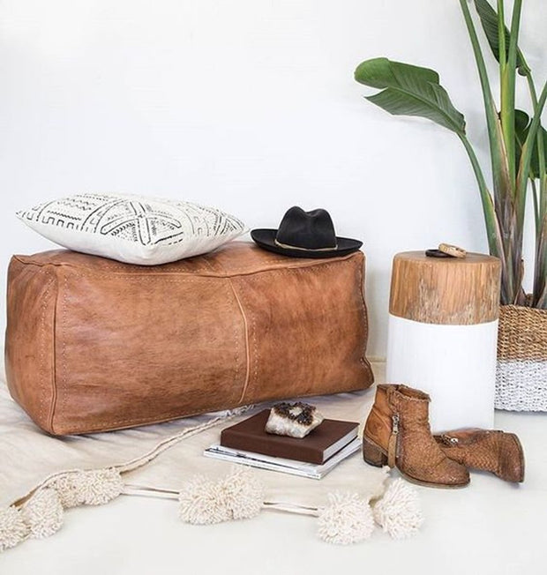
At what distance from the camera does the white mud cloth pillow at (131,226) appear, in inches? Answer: I'd say 132.5 in.
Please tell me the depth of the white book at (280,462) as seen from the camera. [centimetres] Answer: Maybe 318.2 cm.
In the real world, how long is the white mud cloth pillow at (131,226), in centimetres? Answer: Around 60.0 cm, longest side.
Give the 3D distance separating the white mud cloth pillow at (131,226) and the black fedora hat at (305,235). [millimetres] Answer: Just about 600 mm.
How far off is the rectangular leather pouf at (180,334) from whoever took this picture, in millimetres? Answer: 3406 mm or so.
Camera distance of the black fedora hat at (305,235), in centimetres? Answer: It's about 375.0 cm away.
